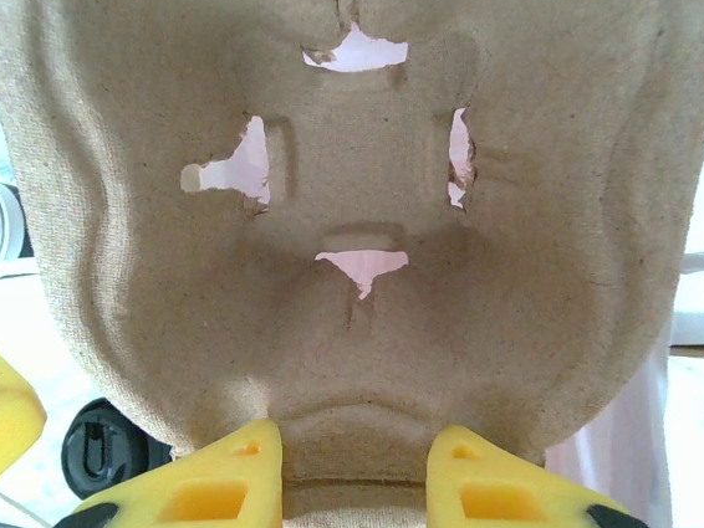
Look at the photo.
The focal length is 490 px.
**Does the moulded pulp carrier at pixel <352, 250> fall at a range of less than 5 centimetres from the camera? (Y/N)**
N

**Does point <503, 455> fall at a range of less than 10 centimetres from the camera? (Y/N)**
Y

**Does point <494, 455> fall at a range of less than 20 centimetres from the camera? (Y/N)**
Y

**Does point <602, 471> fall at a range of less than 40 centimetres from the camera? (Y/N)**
Y

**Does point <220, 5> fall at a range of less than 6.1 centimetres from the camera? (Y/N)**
N

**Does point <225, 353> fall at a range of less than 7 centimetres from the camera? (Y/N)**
N

